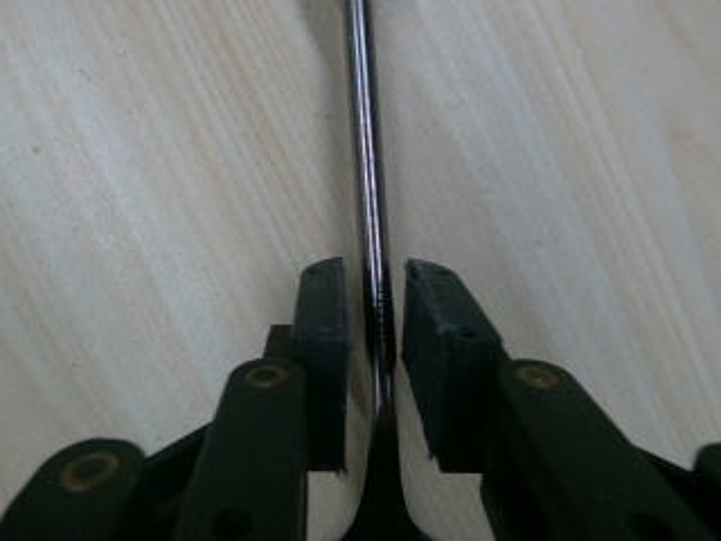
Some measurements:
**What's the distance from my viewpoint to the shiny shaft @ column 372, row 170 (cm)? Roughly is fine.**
12 centimetres

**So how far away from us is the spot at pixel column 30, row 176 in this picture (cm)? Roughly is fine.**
11 centimetres

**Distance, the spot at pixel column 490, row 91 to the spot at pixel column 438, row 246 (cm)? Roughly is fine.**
4 centimetres

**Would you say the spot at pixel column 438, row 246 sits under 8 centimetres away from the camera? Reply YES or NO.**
NO

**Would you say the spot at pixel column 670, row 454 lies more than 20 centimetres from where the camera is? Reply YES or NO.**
NO

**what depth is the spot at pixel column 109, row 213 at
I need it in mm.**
114 millimetres

